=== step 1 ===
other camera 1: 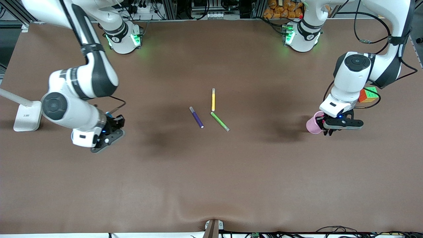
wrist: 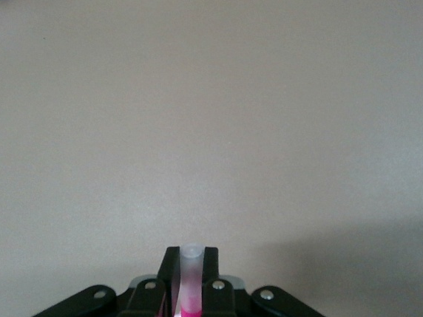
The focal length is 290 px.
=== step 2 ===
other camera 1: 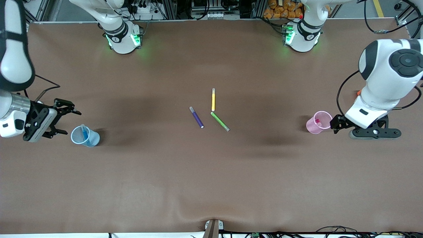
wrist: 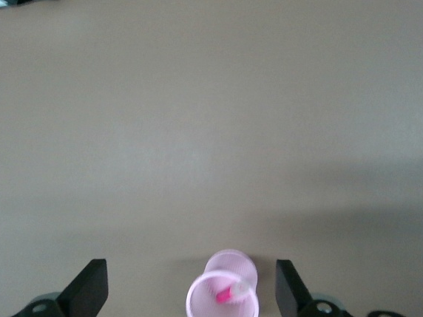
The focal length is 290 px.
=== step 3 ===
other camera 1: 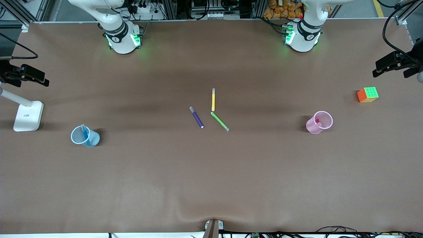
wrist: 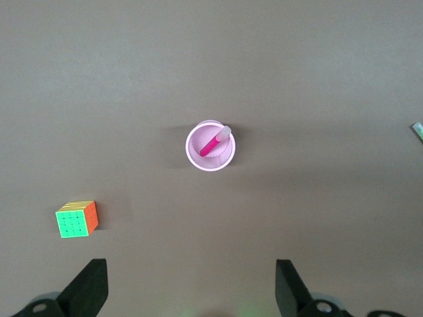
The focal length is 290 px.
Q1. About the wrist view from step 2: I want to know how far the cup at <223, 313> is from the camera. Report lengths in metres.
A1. 0.400 m

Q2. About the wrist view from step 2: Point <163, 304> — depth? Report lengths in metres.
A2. 0.457 m

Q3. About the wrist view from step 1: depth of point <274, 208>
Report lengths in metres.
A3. 0.298 m

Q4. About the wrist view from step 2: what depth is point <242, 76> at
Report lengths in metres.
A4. 0.440 m

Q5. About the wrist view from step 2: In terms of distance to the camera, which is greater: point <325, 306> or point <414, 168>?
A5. Point <414, 168>

